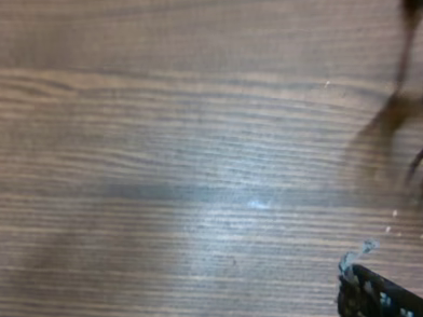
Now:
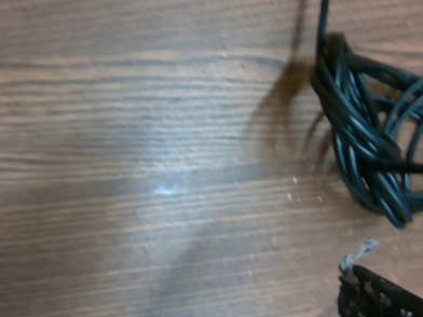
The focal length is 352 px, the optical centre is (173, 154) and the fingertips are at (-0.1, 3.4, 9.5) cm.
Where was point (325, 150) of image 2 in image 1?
out of view
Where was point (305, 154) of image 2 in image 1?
[408, 188]
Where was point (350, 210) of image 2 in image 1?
out of view
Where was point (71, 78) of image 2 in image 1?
[182, 90]
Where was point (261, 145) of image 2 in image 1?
[360, 172]
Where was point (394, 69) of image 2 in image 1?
out of view
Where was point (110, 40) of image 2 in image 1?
[220, 60]
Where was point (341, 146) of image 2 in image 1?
out of view
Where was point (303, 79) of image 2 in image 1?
[407, 113]
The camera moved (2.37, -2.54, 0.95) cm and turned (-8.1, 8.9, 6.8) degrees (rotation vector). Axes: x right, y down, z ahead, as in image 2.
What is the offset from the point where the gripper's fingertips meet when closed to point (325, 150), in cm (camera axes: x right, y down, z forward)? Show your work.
Same point in image 1: out of view, so can't triangulate
Depth by eye ≈ 21.9 cm
Right of the camera = (x - centre x) * depth / focal length = (325 - 173) * 21.9 / 352 = 9.5 cm
Down from the camera = (y - centre y) * depth / focal length = (150 - 154) * 21.9 / 352 = -0.2 cm
Offset = (right, down, depth) - fingertips = (9.5, -0.2, 21.9) - (-0.1, 3.4, 9.5) = (9.6, -3.6, 12.4) cm
Between the fingers? no
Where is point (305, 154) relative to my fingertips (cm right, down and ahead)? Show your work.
Same point in image 1: (408, 188)
Lens distortion: small
With the camera's turn undone = (408, 188) rotated by (8.1, -8.9, -6.8) degrees = (336, 115)
Parallax in y = 115 - 154 = -39 px
Pixels from centre = 115 - 154 = -39 px
Depth = (focal length * move down - pixels from centre * move ahead) / parallax = (352 * (-2.54) - (-39) * 0.95) / (-39) = (-894.08 - (-37.05)) / (-39) = -857.03 / (-39) = 22.0 cm
Right of the camera = (x - centre x) * depth / focal length = (305 - 173) * 22.0 / 352 = 8.2 cm
Down from the camera = (y - centre y) * depth / focal length = (154 - 154) * 22.0 / 352 = 0.0 cm
Offset = (right, down, depth) - fingertips = (8.2, 0.0, 22.0) - (-0.1, 3.4, 9.5) = (8.3, -3.4, 12.5) cm
Between the fingers? no
